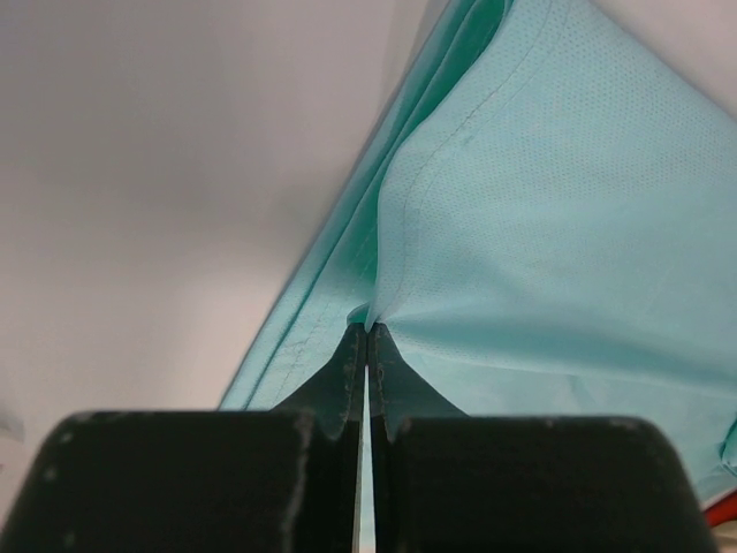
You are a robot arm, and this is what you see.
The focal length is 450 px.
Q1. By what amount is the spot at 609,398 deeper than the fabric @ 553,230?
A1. 3.7 inches

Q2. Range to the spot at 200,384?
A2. 7.6 inches

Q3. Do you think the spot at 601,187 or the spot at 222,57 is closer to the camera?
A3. the spot at 222,57

